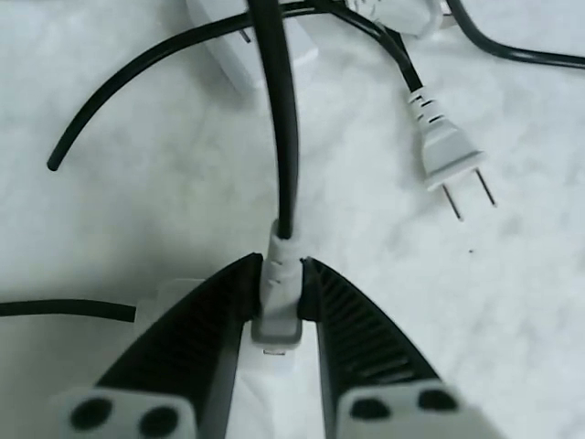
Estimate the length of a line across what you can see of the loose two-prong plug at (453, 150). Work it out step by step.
Physical size ≈ 1.6 cm
Endpoints: (422, 159), (472, 146)
Size in pixels = √((472 - 422)² + (159 - 146)²) = 52 px
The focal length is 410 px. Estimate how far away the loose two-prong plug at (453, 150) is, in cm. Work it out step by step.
Depth = focal length × physical size / size in pixels = 410 × 1.6 / 52 = 12.6 cm
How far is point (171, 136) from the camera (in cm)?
14.3
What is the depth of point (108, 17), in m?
0.145
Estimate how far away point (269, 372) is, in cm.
14.1
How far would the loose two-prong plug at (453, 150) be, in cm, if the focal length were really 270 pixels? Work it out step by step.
Depth = focal length × physical size / size in pixels = 270 × 1.6 / 52 = 8.3 cm
